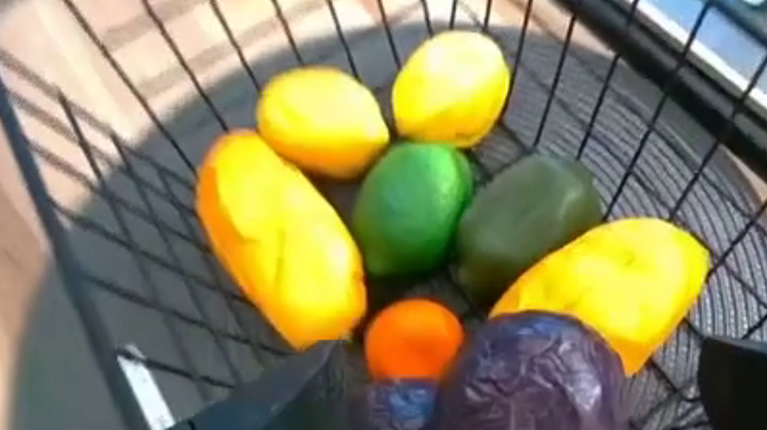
Prompt: For a person standing where the camera is and facing the same way, which hand, left or right, is nearer to the darker green fruit located at (x=525, y=215)?
Response: right

Prompt: Within the frame, could more equal-width items be lined up side by side to the right of the darker green fruit located at (x=525, y=215) than to its left?
Response: no

